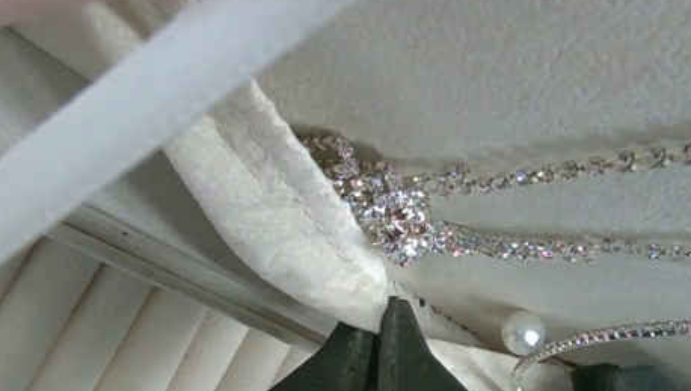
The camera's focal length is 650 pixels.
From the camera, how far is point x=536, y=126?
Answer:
0.091 m
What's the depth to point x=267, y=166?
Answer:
0.113 m
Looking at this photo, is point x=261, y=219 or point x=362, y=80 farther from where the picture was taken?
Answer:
point x=261, y=219
